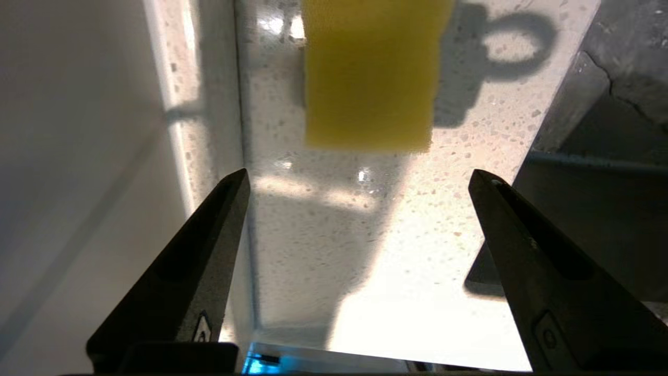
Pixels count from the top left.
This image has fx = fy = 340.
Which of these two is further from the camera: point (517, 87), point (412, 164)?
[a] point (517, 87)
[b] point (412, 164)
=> b
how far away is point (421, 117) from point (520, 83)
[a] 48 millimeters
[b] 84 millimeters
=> a
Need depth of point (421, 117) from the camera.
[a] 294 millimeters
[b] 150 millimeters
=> b
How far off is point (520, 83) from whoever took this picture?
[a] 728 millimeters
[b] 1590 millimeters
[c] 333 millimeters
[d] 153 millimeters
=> d
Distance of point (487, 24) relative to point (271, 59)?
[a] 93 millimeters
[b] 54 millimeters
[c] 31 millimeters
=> a
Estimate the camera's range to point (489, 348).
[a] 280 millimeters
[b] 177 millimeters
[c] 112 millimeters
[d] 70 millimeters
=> a
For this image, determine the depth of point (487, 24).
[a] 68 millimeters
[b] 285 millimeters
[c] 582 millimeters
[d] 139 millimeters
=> d
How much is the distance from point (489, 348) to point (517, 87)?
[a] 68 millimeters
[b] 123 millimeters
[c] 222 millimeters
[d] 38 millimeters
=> c
